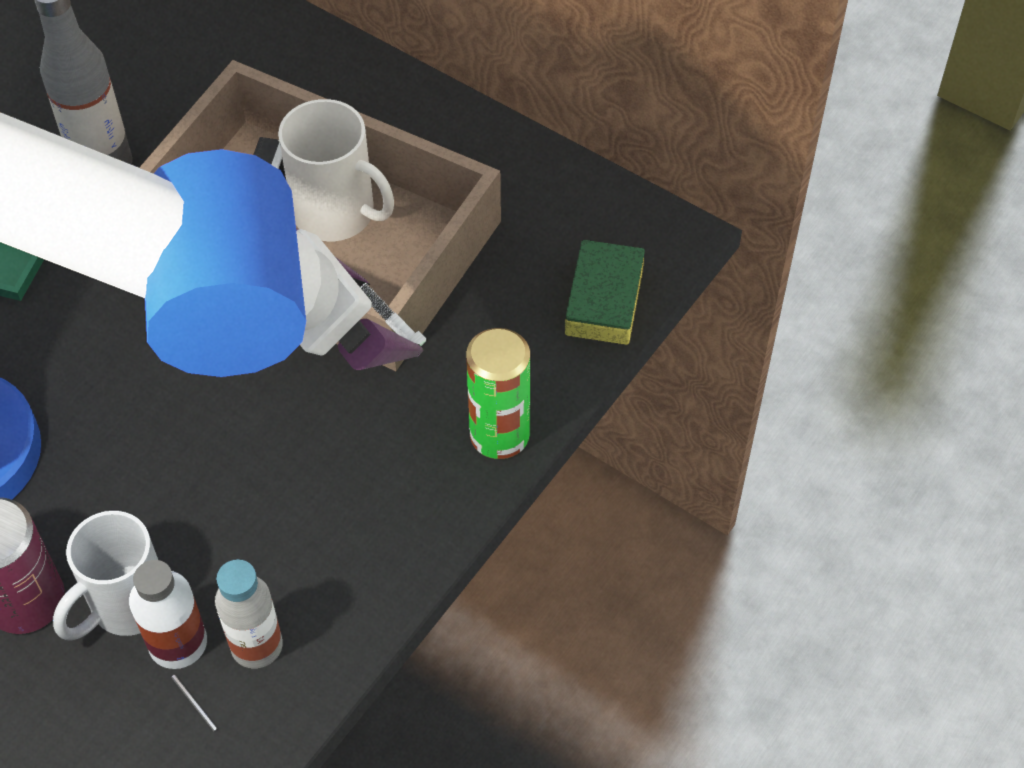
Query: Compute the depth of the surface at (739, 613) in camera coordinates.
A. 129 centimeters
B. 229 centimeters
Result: B
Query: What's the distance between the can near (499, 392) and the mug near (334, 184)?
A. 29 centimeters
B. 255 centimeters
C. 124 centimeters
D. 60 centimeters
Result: A
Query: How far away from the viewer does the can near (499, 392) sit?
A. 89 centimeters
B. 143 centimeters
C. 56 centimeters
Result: B
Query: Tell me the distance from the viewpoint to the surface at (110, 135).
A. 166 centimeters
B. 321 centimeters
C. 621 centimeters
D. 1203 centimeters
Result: A
